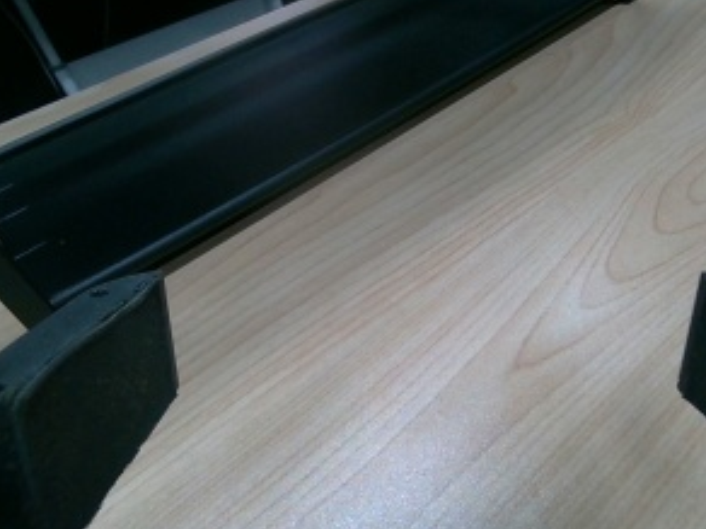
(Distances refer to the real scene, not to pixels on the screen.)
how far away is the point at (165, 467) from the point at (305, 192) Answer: Best guess: 14.4cm.
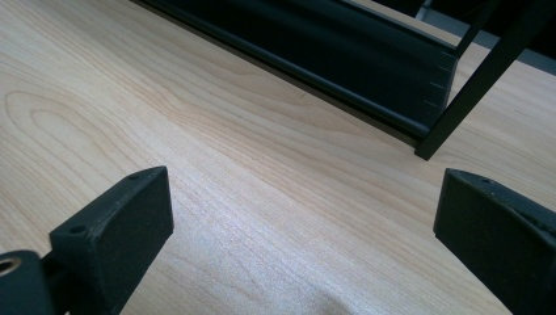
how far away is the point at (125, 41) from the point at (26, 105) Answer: Best guess: 5.3cm.
